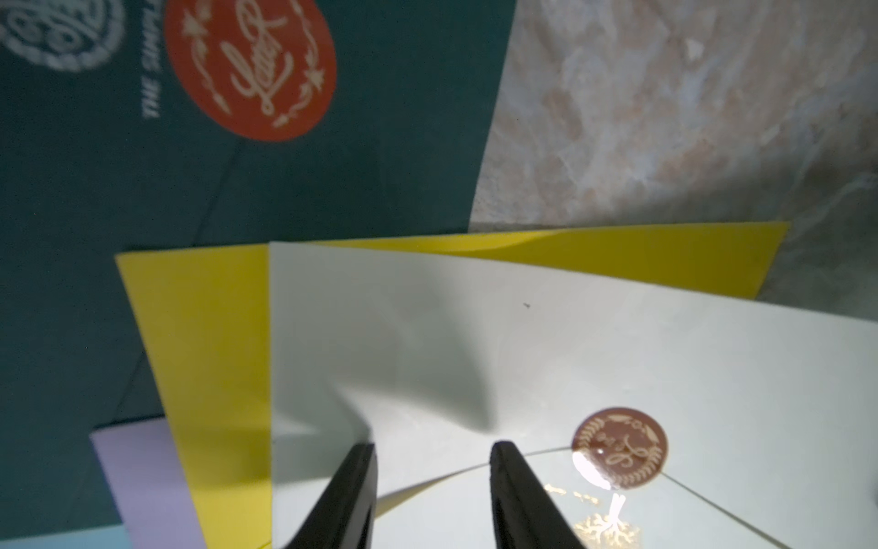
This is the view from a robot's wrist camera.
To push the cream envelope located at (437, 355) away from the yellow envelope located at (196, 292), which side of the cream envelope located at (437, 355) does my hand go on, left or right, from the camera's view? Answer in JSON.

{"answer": "left"}

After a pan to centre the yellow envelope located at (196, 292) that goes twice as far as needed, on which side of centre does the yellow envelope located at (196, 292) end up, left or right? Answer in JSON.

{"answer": "right"}

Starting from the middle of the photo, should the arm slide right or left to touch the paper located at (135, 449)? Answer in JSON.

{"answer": "left"}

